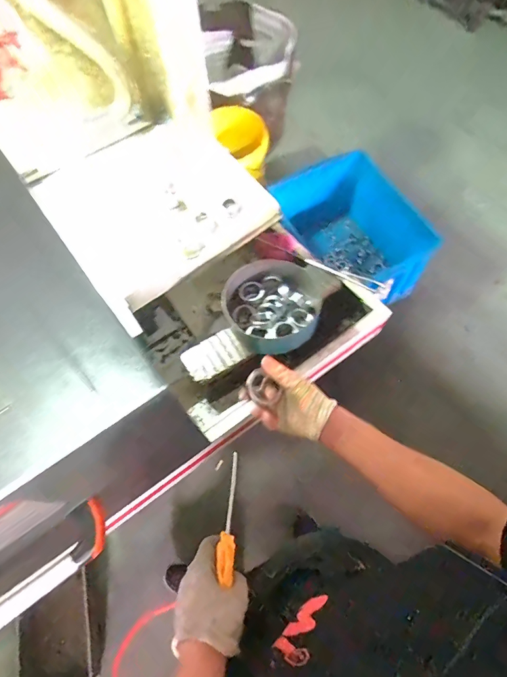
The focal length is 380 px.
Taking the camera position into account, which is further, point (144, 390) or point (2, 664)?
point (2, 664)

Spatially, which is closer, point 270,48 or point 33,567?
point 33,567

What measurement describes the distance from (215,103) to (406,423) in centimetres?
175.2

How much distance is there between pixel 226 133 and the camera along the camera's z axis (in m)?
1.590

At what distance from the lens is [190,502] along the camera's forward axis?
134.9 cm

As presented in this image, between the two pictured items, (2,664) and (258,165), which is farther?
(258,165)

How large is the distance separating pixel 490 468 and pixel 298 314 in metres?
1.521

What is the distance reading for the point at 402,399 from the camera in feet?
6.228

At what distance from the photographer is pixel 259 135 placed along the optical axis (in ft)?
5.082

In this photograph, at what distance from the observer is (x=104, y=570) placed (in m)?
1.254

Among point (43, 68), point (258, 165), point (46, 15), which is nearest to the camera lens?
point (43, 68)

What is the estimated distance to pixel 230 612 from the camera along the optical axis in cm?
41.9

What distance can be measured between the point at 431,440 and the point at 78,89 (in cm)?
205.5

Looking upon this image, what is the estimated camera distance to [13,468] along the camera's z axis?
356mm

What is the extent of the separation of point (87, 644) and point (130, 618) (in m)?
0.143

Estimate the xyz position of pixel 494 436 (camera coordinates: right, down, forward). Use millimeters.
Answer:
(1070, 435, 1680)

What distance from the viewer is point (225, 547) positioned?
0.448 meters

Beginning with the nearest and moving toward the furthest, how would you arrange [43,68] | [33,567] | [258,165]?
[33,567], [43,68], [258,165]

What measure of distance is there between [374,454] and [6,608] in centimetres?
50.4

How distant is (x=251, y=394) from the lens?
21.57 inches

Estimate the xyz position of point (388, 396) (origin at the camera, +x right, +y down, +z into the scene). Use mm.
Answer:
(697, 300, 1956)

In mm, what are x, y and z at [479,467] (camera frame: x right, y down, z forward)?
(1062, 607, 1783)

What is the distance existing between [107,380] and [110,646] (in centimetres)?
129.0
